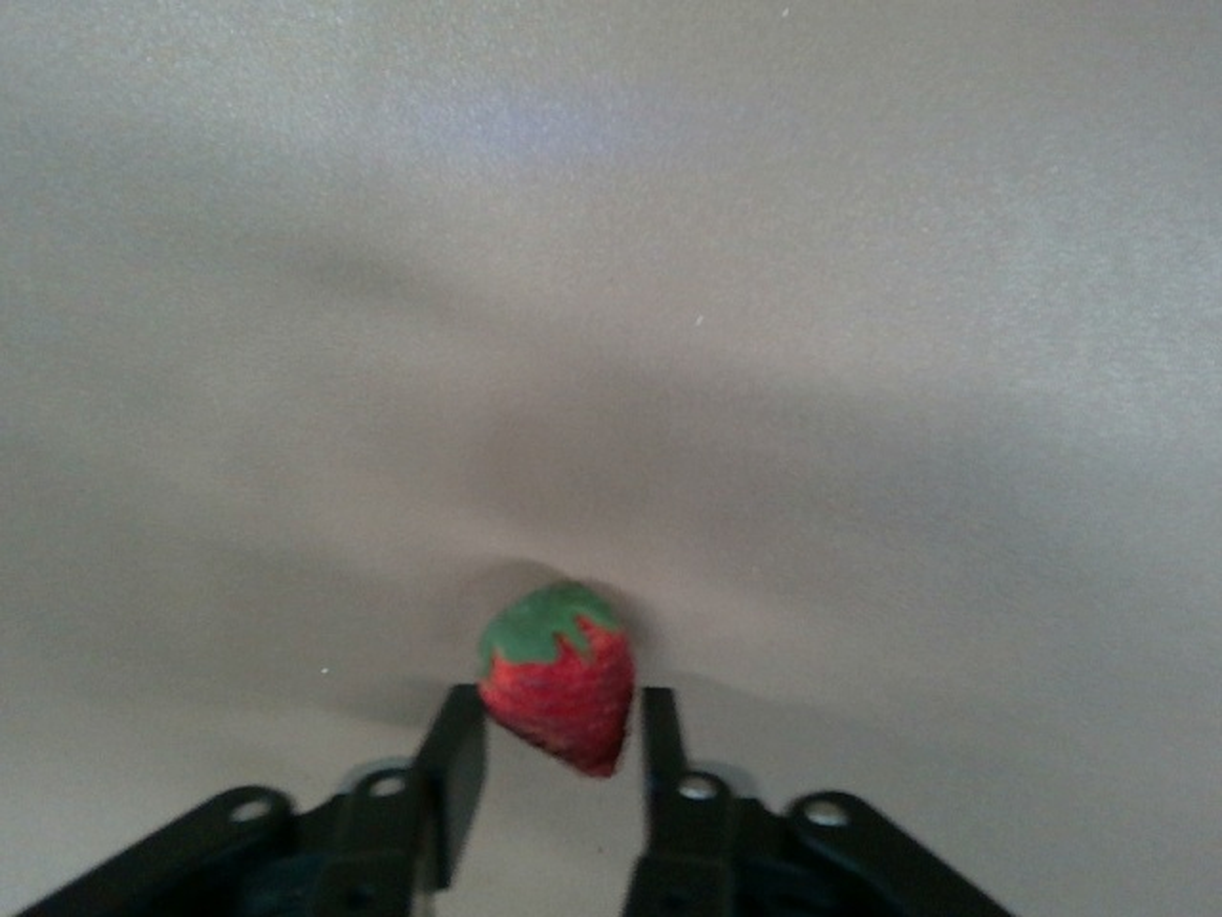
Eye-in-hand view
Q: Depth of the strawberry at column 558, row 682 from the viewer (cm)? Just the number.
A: 14.0
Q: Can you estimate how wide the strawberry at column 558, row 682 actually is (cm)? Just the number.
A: 3.3
